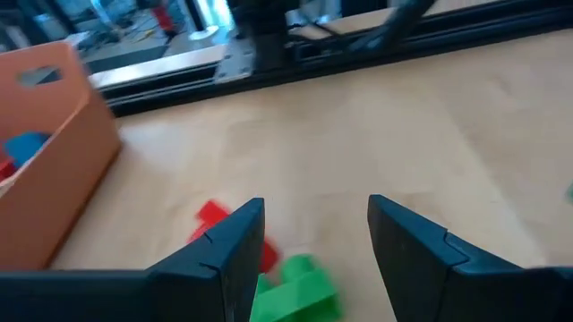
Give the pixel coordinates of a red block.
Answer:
[213,219]

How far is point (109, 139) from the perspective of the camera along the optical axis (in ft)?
1.10

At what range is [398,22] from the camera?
0.33 m

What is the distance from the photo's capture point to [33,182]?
0.777 feet

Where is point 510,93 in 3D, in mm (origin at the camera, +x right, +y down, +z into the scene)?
(215, -68, 278)

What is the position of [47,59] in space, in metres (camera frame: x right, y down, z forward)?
(-0.266, -0.116, 0.317)

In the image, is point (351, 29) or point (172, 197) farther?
point (351, 29)

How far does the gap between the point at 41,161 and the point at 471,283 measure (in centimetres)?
31.1

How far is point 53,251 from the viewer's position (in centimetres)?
26.0

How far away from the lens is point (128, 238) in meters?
0.26

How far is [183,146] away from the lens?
0.34 meters

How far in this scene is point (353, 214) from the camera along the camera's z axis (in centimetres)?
22.3

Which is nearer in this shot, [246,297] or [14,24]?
[246,297]

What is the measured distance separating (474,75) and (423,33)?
0.09 meters

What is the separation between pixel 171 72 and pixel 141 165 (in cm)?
18.2

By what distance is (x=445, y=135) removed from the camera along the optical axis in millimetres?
258

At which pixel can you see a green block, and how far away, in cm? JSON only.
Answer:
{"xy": [295, 291], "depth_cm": 16.2}

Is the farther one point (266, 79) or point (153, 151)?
point (266, 79)

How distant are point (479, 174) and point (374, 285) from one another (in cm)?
12.2
